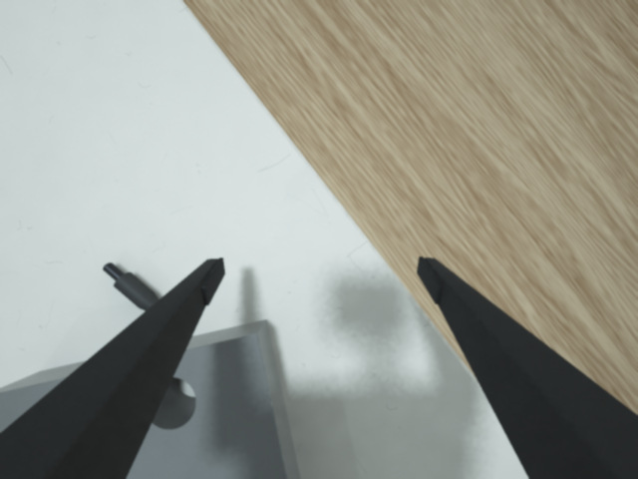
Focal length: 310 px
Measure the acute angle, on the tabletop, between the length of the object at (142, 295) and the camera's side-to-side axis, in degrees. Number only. 40
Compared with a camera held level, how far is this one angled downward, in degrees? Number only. 87
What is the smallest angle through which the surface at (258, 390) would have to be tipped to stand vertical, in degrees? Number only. 90
